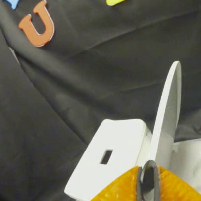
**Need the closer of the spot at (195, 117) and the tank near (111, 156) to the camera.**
the tank near (111, 156)

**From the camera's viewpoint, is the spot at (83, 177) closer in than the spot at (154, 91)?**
yes

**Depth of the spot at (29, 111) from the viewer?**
~133.9 centimeters

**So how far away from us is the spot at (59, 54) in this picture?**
~117.4 centimeters

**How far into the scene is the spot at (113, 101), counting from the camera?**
~127.9 centimeters

